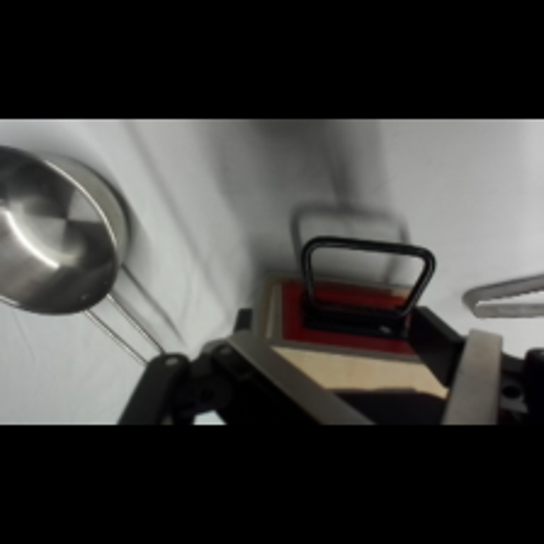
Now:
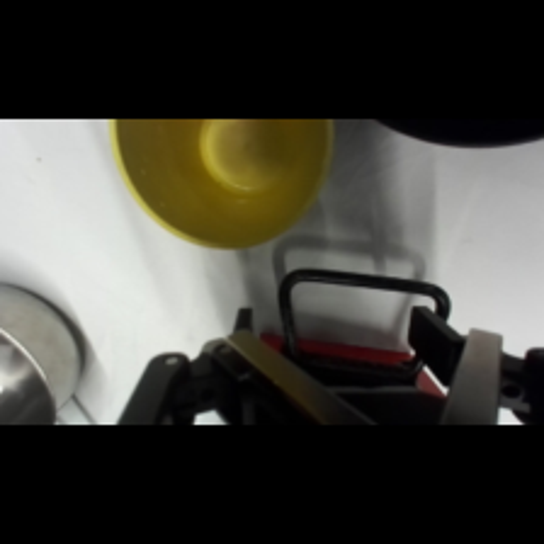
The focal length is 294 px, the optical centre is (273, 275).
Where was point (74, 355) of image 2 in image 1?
[124, 218]
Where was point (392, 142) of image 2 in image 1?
out of view
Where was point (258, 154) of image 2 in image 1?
out of view
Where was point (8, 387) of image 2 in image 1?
[69, 263]
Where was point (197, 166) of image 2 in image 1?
out of view
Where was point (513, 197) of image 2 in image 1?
out of view
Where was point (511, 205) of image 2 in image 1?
out of view
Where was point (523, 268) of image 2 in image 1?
out of view
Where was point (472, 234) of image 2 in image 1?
out of view
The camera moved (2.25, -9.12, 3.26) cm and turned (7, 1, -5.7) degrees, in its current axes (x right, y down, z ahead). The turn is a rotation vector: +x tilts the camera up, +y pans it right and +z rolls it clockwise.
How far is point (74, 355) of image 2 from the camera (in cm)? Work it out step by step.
Same point in image 1: (124, 218)
Lens distortion: small
Without the rotation = (124, 218) rotated by (-7, -1, 5.7) degrees = (125, 240)
Parallax in y = 240 - 355 = -115 px
Pixels from centre = 240 - 275 = -35 px
Depth = (focal length * move down - pixels from centre * move ahead) / parallax = (294 * (-9.12) - (-35) * 3.26) / (-115) = (-2681.28 - (-114.1)) / (-115) = -2567.18 / (-115) = 22.3 cm
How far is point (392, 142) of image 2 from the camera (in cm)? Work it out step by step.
Same point in image 1: out of view, so can't triangulate
Depth ~ 17.6 cm
